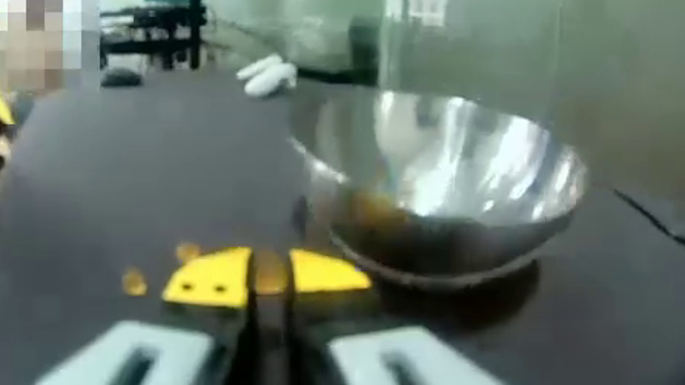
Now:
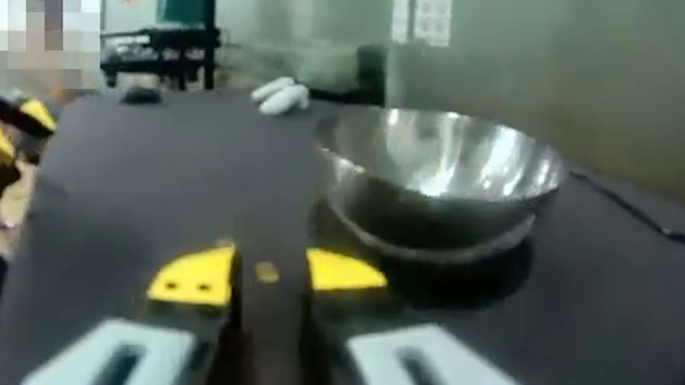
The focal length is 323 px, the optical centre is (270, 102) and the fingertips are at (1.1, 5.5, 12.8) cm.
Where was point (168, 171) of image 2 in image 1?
[142, 163]
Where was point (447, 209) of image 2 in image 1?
[449, 233]
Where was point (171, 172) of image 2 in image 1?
[145, 165]
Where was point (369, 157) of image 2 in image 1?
[355, 149]
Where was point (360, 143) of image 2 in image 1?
[346, 130]
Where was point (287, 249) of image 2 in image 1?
[270, 249]
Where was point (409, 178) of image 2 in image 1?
[405, 173]
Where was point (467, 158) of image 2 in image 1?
[472, 151]
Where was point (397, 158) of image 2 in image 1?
[388, 150]
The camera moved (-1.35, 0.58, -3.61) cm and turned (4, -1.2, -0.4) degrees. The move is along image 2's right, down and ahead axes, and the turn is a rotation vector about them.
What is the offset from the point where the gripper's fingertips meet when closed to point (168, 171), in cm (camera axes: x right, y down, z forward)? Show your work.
Match in image 1: (142, 163)
Lens distortion: too large to triangulate
Depth ≈ 36.0 cm
Right of the camera ≈ -12.0 cm
Down from the camera ≈ 8.1 cm
From the fingertips = (right, down, depth) - fingertips = (-12.0, 8.1, 36.0) - (1.1, 5.5, 12.8) = (-13.1, 2.6, 23.2) cm
If I closed now, would that point be between the fingertips? no
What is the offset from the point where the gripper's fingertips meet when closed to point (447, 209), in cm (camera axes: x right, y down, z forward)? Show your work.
Match in image 1: (449, 233)
Lens distortion: significant, but it mostly cancels in the depth
Corrected for the turn = (449, 233) rotated by (-4, 1.2, 0.4) degrees = (463, 263)
Disparity in y = 263 - 209 = 54 px
Pixels from centre = 263 - 102 = 161 px
Depth = (focal length × move down - pixels from centre × move ahead) / disparity = (323 × 0.58 - 161 × (-3.61)) / 54 = (187.34 - (-581.21)) / 54 = 768.55 / 54 = 14.2 cm
Right of the camera ≈ 9.1 cm
Down from the camera ≈ 5.5 cm
From the fingertips = (right, down, depth) - fingertips = (9.1, 5.5, 14.2) - (1.1, 5.5, 12.8) = (8.0, 0.0, 1.4) cm
If I closed now, would that point be between the fingertips? no
